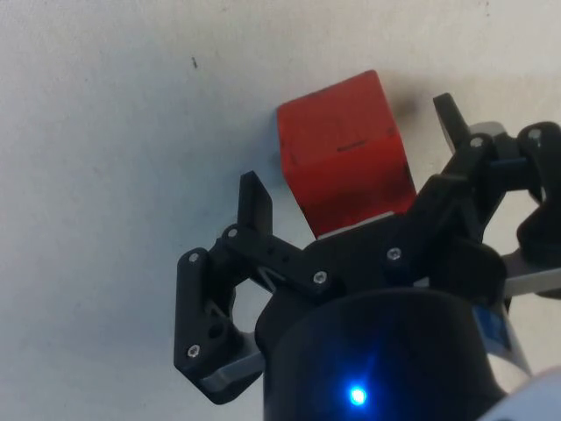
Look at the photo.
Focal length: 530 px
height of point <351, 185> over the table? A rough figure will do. about 59 mm
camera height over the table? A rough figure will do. about 217 mm
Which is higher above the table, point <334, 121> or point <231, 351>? point <231, 351>
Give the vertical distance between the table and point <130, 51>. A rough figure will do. about 0 mm
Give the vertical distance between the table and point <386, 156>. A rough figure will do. about 61 mm
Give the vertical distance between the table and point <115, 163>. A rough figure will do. about 0 mm
